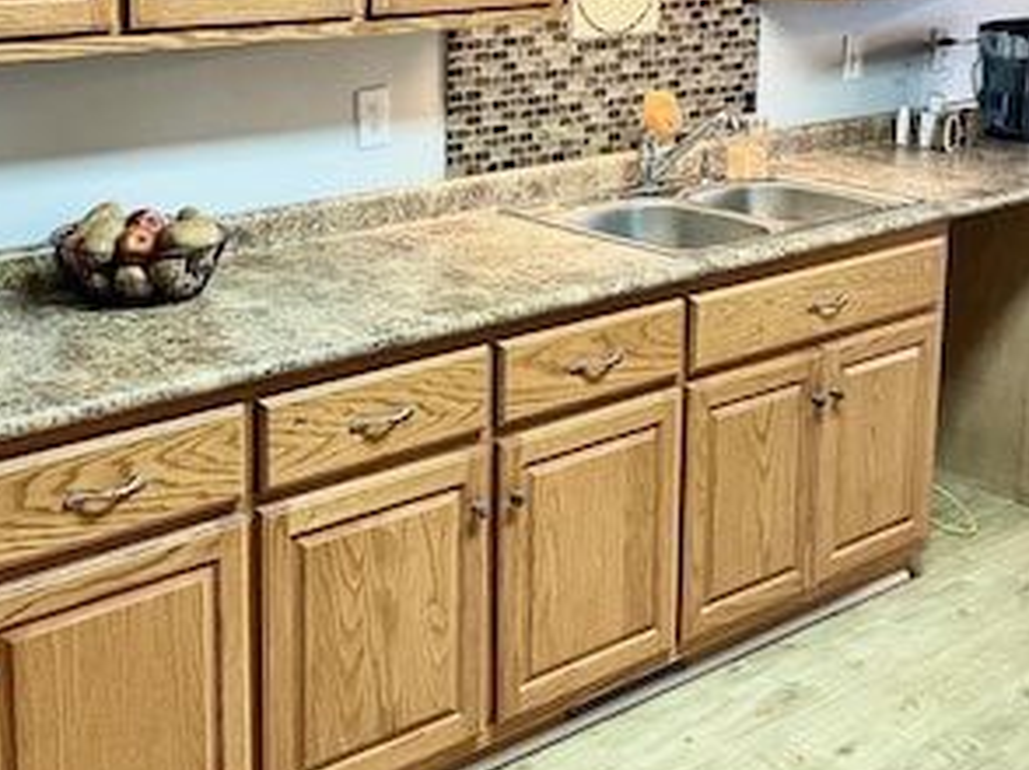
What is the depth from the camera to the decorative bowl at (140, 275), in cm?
270.3
